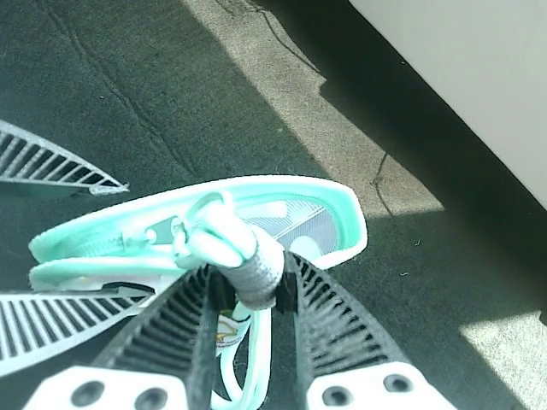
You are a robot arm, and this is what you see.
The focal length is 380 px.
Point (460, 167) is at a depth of 43.9 cm.
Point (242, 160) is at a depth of 38.5 cm.
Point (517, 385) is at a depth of 37.1 cm.
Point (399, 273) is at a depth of 38.4 cm.
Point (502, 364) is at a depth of 37.5 cm.
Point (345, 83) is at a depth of 43.8 cm.
